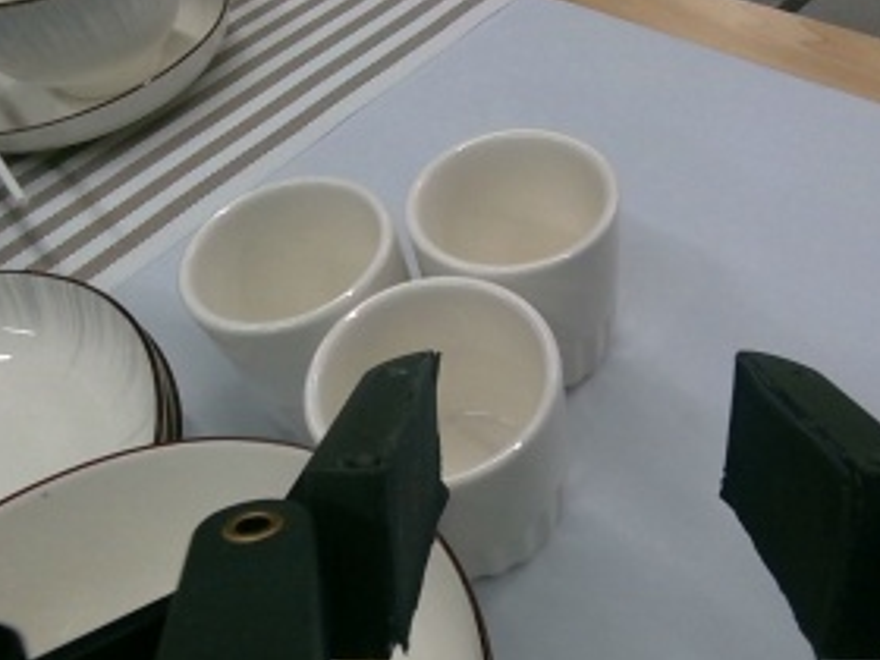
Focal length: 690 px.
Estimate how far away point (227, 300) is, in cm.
21.1
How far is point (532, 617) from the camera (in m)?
0.199
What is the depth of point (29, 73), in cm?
32.7
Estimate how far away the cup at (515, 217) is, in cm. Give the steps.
Actual span ~ 7.0 cm
Edges: (437, 158), (614, 293)
Span in pixels = sqrt((614 - 437)**2 + (293 - 158)**2) = 223 px
Depth = focal length * actual span / span in pixels = 690 * 7.0 / 223 = 21.7 cm
